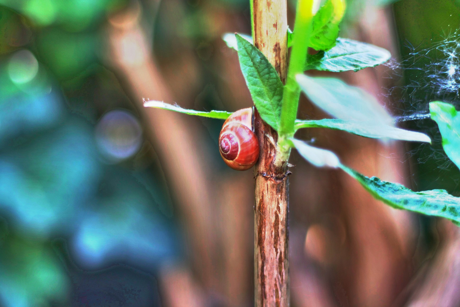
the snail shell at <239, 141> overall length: 0.9 inches
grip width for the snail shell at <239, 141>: 0.6 inches
